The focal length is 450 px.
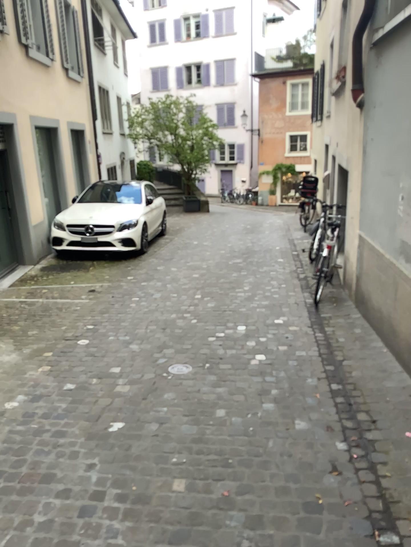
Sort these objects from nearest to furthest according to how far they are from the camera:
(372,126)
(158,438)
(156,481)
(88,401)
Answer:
(156,481) < (158,438) < (88,401) < (372,126)

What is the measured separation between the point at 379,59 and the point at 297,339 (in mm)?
2579

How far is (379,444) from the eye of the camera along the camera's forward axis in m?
2.52

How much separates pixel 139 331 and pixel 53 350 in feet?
2.77

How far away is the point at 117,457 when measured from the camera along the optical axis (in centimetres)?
247

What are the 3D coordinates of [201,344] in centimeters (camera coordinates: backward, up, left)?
(-410, -70, 3)

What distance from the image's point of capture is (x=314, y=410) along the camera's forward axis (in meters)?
2.91

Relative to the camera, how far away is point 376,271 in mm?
4164

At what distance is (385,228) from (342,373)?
1.41m

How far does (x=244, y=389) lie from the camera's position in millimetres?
3225

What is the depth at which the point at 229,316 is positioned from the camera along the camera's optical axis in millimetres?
4852

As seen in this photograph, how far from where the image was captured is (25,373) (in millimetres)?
3572

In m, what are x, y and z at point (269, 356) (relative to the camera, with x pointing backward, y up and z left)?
(-3.77, -0.75, -0.55)

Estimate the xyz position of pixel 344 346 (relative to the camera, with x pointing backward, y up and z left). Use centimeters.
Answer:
(-389, -69, -122)

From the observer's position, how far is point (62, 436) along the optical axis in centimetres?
269

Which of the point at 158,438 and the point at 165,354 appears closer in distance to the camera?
the point at 158,438

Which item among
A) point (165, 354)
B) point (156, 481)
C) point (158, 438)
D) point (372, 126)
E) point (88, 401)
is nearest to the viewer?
point (156, 481)

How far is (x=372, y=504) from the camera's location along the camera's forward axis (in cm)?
209

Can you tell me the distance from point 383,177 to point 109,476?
3.28m

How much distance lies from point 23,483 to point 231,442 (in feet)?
3.70

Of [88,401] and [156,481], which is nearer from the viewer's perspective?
[156,481]

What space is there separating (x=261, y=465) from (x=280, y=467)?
0.10m
